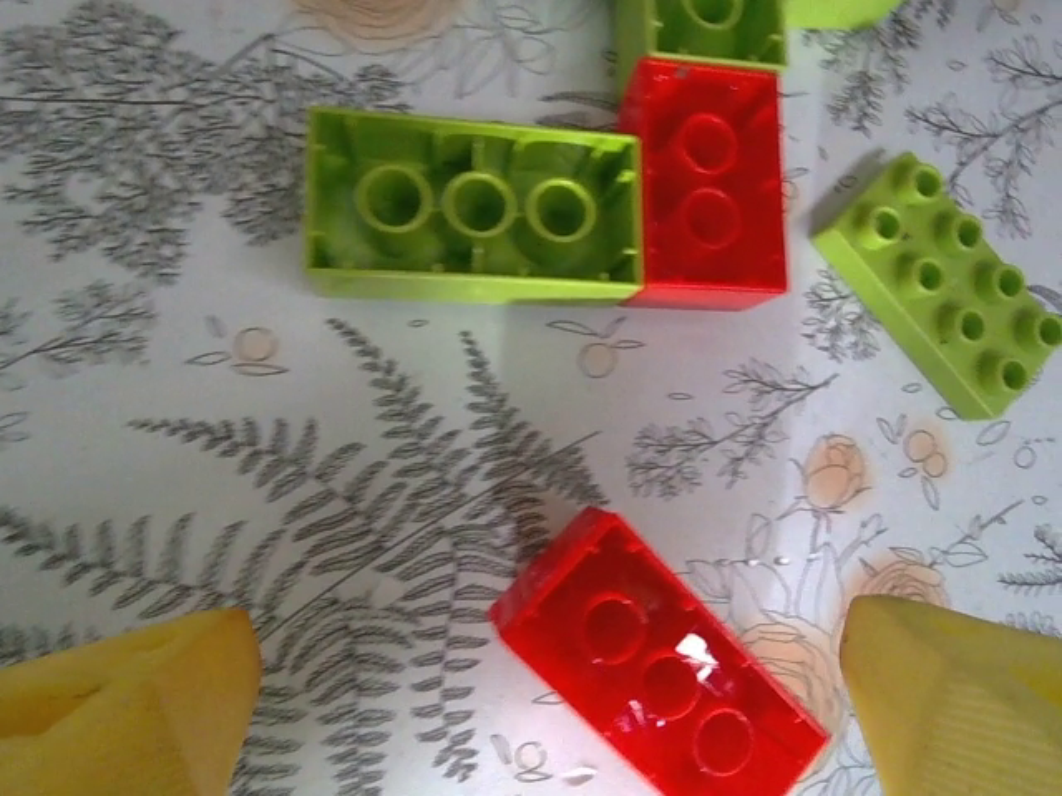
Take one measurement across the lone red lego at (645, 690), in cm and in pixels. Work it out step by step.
True span ~ 3.0 cm
Edges: (601, 735), (717, 619)
Span in the image = sqrt((717 - 601)**2 + (735 - 619)**2) = 164 px
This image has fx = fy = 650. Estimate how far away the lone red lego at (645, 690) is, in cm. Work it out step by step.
Depth = focal length * true span / span in the image = 650 * 3.0 / 164 = 11.9 cm
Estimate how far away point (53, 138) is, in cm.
12.9
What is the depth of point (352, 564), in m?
0.133
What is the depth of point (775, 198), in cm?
13.5
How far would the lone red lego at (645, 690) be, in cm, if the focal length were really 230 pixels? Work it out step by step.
Depth = focal length * true span / span in the image = 230 * 3.0 / 164 = 4.2 cm
